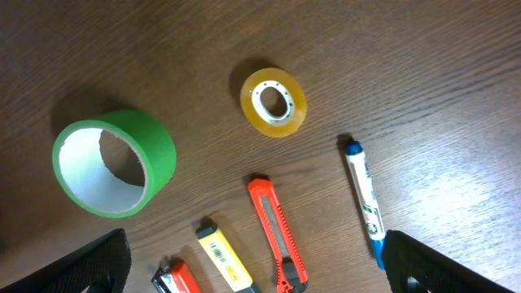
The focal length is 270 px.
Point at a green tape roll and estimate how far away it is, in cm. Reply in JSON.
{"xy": [112, 198], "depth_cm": 24.9}
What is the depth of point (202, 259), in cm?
30.1
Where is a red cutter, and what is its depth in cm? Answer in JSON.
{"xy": [291, 273], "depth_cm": 27.9}
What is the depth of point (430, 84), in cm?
21.8
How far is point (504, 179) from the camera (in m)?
0.236
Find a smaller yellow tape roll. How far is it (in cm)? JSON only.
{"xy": [275, 126], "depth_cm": 22.5}
